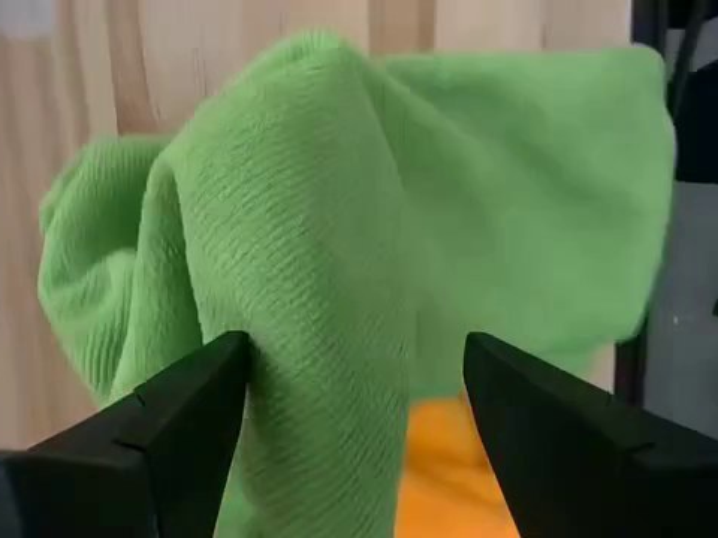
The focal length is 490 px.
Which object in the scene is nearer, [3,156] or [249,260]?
[249,260]

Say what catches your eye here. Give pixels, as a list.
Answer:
- green towel (344, 256)

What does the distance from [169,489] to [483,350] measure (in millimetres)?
62

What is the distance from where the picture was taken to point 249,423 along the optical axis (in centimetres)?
10.5

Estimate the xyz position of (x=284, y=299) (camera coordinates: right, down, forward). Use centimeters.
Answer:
(-1.6, 0.6, 10.0)

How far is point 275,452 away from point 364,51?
15.3cm

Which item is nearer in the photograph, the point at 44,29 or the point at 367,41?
the point at 44,29

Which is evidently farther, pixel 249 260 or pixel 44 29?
pixel 44 29

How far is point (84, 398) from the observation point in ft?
0.54

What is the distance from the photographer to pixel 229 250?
0.10m

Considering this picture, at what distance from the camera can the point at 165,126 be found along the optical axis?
163 mm

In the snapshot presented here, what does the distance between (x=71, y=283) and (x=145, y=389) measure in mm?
77

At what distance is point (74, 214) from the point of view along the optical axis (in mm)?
132

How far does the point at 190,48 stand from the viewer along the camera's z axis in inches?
6.43

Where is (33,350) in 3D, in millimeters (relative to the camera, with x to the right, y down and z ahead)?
(-112, 28, 156)

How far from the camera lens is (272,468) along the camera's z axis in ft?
0.34

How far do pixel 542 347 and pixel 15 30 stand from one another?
20.9cm

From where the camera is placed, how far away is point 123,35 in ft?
0.51
